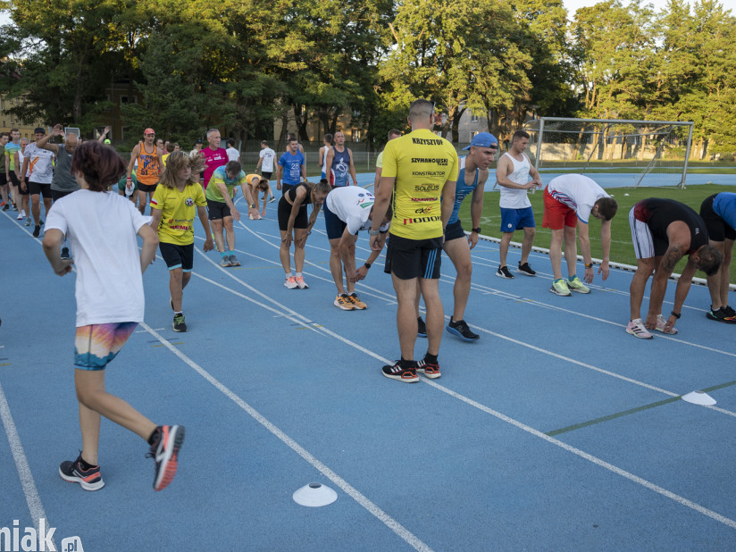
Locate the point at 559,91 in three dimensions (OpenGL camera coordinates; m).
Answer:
(18.37, 17.72, -59.85)

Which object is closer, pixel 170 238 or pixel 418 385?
pixel 418 385

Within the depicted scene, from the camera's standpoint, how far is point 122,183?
48.2 feet

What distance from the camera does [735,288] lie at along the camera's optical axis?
882cm

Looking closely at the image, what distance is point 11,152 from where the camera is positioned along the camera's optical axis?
1464 cm

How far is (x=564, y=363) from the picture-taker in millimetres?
5800

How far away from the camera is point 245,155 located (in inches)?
1638

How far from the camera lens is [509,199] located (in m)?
9.43

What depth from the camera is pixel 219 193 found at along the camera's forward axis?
32.7ft

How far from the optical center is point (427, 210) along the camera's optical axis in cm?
501

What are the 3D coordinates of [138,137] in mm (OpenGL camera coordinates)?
(-14424, 8741, -38491)

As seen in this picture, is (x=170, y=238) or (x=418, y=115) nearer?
(x=418, y=115)

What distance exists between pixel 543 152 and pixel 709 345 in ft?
102

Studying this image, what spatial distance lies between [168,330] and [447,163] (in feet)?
11.4

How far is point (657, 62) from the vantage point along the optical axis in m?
57.4

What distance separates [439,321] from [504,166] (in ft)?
14.9

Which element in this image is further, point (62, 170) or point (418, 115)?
point (62, 170)

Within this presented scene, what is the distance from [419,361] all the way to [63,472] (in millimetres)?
3138

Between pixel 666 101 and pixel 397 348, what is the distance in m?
63.0

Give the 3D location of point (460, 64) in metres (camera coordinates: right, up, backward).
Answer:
(7.08, 16.22, -47.59)

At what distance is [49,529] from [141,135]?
127ft

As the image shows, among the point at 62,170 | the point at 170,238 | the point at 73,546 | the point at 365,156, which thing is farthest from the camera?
the point at 365,156

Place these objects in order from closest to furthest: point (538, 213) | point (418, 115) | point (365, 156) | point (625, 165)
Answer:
point (418, 115)
point (538, 213)
point (625, 165)
point (365, 156)
